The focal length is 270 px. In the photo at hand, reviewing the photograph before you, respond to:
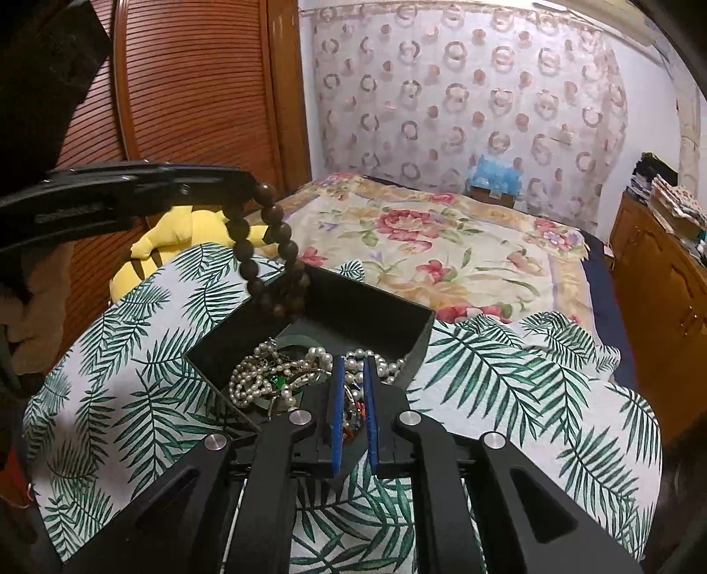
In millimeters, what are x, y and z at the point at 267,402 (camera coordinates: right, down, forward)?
(-61, 75, 180)

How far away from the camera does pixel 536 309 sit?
24.42 inches

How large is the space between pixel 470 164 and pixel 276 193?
1330 mm

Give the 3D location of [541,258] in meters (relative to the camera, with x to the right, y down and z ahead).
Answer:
(0.697, -0.147, 0.817)

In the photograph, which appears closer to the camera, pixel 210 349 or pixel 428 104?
pixel 210 349

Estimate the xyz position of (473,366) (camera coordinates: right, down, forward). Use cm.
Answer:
(10.1, 5.7, 20.5)

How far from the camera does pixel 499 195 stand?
1.470m

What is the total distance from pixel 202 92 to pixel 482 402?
1205 mm

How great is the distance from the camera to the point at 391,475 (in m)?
0.067

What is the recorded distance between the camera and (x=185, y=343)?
245 millimetres

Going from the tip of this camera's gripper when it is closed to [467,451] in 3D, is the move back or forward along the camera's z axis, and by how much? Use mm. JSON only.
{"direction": "back", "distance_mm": 62}

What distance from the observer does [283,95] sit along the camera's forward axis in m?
1.035

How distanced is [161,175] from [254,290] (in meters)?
0.079

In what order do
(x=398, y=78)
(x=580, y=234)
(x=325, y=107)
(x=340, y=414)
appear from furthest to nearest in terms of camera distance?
(x=325, y=107), (x=398, y=78), (x=580, y=234), (x=340, y=414)

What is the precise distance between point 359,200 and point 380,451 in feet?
4.057

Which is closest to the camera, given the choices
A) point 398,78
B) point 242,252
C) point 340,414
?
point 340,414

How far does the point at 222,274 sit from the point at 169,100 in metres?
0.851

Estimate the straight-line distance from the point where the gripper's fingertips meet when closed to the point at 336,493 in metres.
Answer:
0.091

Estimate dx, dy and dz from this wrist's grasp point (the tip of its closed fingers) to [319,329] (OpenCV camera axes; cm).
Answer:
(-3.1, -0.8, 11.9)

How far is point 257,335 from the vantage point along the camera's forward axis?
0.724ft

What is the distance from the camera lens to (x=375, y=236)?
0.948 m

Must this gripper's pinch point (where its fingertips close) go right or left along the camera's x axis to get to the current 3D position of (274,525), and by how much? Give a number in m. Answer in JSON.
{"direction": "left", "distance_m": 0.018}

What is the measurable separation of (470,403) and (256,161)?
1.266 meters

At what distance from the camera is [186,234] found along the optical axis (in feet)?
1.927

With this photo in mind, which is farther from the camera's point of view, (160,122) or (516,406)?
(160,122)

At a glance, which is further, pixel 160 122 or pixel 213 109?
pixel 213 109

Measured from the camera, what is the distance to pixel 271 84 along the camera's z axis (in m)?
0.943
